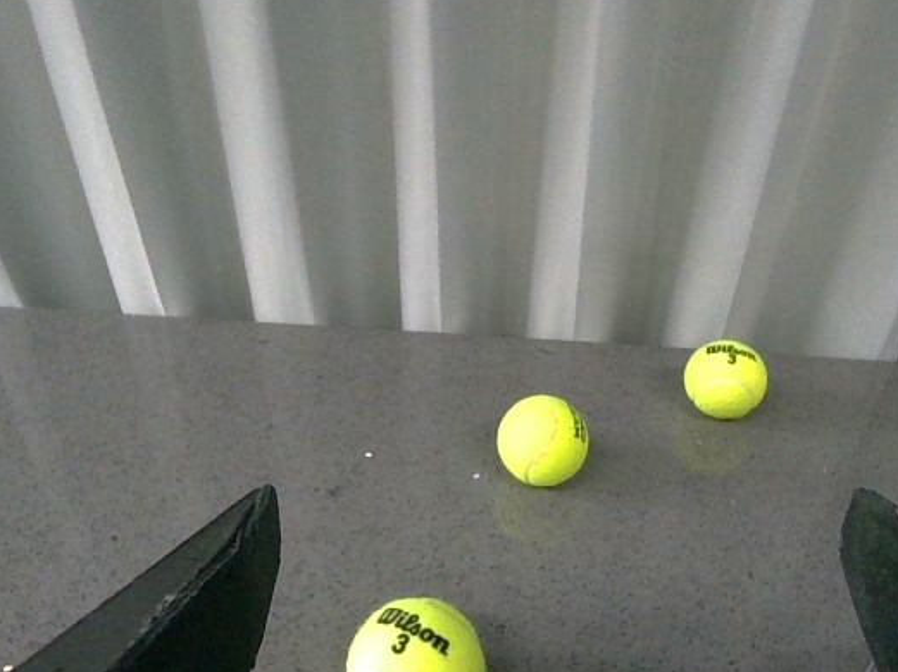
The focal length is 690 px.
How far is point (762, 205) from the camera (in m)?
0.629
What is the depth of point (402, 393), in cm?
61.0
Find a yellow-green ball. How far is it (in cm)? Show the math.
Pixel: (724, 371)
Endpoints: (685, 379), (767, 379)
Span in the image = 767 - 685 = 82 px
Actual span ~ 6.8 cm
Depth = focal length * actual span / span in the image = 690 * 6.8 / 82 = 57.2 cm
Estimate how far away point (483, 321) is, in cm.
72.8
